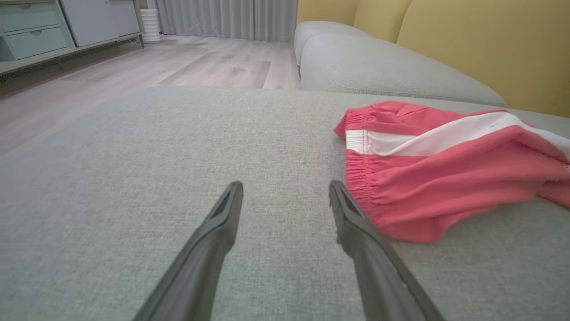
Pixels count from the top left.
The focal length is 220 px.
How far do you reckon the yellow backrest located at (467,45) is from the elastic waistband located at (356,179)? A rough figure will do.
approx 108 cm
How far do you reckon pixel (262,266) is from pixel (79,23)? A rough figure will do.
approx 241 cm
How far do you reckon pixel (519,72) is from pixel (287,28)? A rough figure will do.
approx 319 cm
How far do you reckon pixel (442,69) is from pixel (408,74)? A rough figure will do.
approx 19 cm
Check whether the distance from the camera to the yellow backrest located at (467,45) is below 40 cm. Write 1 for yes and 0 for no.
0
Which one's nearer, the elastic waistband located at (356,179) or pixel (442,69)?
The closer one is the elastic waistband located at (356,179).
